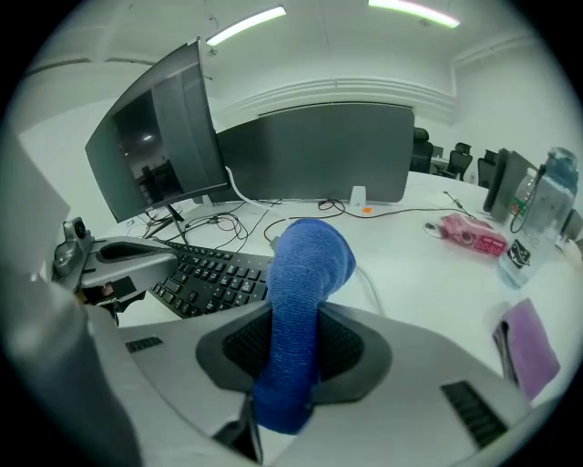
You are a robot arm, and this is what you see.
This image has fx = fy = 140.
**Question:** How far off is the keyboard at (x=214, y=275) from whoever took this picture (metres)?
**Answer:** Estimated at 0.195 m.

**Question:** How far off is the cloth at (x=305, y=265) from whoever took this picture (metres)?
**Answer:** Estimated at 0.100 m.

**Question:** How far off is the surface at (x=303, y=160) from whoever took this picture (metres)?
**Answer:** Estimated at 0.333 m.

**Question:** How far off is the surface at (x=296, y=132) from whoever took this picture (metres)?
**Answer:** Estimated at 0.292 m.

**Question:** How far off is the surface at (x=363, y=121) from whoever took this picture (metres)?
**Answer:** Estimated at 0.237 m.

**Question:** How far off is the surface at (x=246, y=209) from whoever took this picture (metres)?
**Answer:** Estimated at 0.430 m.

